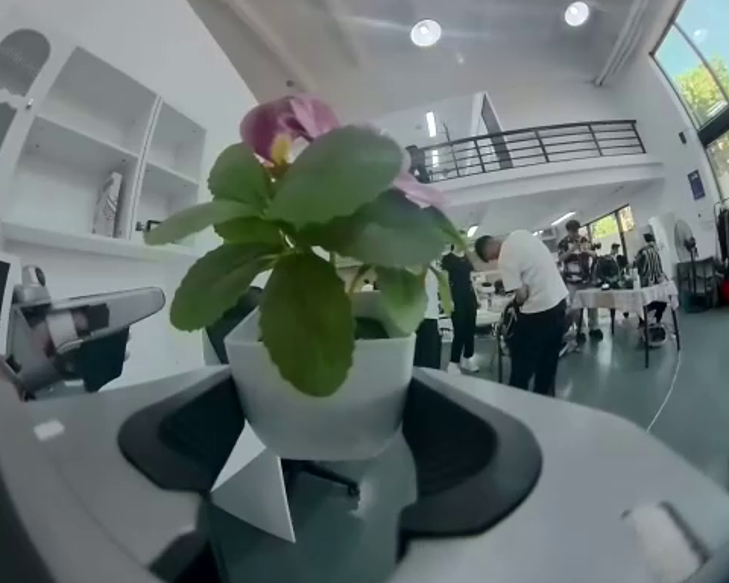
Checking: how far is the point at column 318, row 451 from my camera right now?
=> Around 4.0 inches
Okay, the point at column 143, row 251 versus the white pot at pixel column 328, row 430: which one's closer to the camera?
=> The white pot at pixel column 328, row 430
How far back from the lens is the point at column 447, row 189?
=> Around 140.7 inches
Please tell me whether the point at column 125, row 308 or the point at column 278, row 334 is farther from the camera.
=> The point at column 125, row 308
